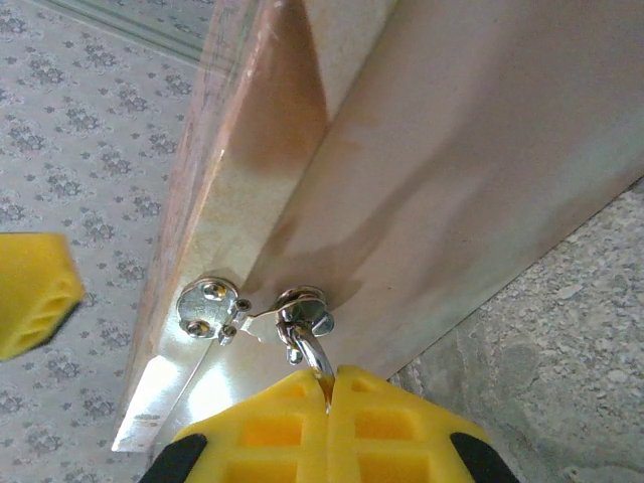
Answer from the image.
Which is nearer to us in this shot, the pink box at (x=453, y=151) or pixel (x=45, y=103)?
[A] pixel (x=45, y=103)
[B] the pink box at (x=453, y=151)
[B]
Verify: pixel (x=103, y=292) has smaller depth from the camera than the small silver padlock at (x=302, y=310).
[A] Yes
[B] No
[B]
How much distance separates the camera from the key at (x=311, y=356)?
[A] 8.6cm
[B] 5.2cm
[A]
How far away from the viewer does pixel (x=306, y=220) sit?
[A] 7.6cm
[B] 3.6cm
[A]
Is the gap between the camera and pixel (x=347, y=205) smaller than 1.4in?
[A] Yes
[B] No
[B]
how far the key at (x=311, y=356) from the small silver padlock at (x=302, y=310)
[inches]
0.5in
